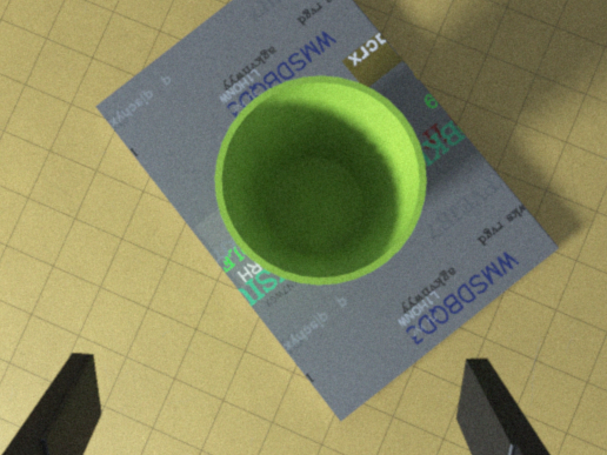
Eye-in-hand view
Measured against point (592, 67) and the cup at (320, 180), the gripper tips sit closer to the cup at (320, 180).
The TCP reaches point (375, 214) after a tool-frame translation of 49 mm to the right, 1 mm up and 144 mm forward.
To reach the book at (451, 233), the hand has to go right.
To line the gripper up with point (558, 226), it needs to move 164 mm to the right.
